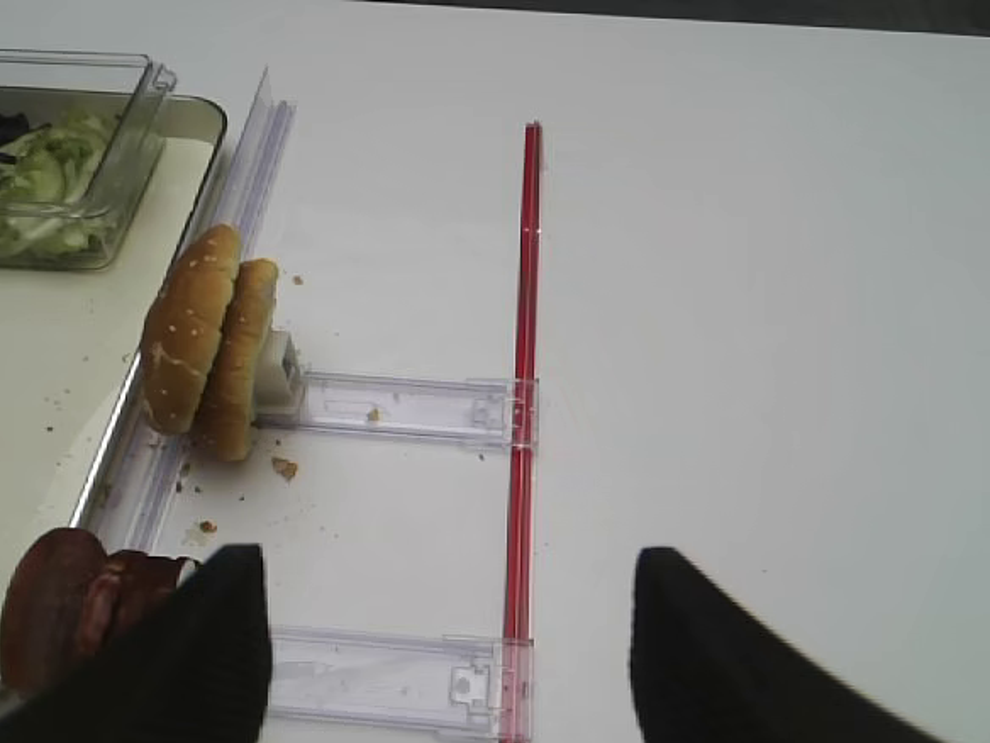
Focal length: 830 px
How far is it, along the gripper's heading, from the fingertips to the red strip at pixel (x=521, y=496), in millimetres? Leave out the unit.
233
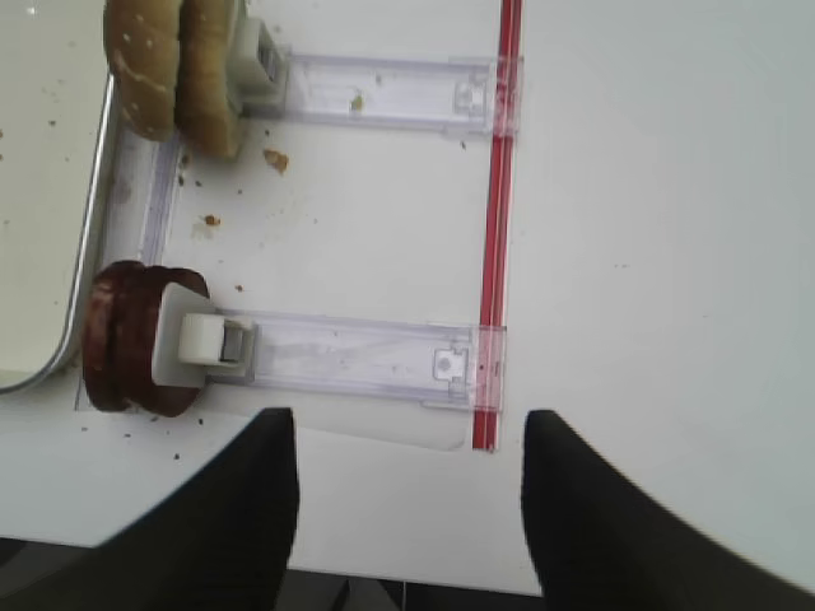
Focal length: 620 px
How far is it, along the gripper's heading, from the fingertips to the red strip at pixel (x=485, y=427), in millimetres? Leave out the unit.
138
